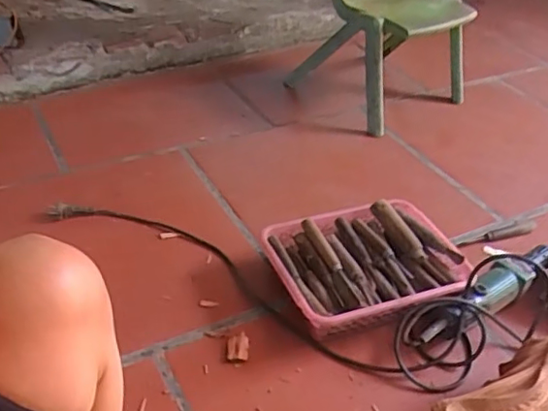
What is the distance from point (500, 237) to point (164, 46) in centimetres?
100.5

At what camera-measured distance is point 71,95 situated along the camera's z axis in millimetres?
1480

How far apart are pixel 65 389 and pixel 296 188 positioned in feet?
2.946

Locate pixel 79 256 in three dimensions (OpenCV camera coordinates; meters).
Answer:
(-0.144, 0.038, 0.421)

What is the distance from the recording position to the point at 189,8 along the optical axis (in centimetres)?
204.1

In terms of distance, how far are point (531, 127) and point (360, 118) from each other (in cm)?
48.5

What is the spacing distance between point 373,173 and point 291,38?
70.1cm

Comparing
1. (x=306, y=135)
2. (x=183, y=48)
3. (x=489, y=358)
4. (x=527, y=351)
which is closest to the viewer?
(x=527, y=351)

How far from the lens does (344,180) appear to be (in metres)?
1.268

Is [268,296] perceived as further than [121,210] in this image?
No

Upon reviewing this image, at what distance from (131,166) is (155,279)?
0.342 metres

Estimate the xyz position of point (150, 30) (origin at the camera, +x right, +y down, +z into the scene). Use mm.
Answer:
(-346, -492, 1608)

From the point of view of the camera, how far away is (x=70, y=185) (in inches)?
46.83

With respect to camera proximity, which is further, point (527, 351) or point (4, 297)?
point (527, 351)

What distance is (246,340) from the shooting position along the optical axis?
0.916 meters

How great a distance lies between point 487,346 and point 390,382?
18.9 centimetres

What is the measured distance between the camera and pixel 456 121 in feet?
5.170

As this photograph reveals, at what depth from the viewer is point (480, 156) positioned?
4.859 ft

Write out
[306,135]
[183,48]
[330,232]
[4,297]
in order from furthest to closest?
1. [183,48]
2. [306,135]
3. [330,232]
4. [4,297]

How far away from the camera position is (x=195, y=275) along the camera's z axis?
1007mm

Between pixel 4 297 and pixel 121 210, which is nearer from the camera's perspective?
pixel 4 297

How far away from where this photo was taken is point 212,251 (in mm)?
1090

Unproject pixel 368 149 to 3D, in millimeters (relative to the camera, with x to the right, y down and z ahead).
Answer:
(219, -130, 1363)
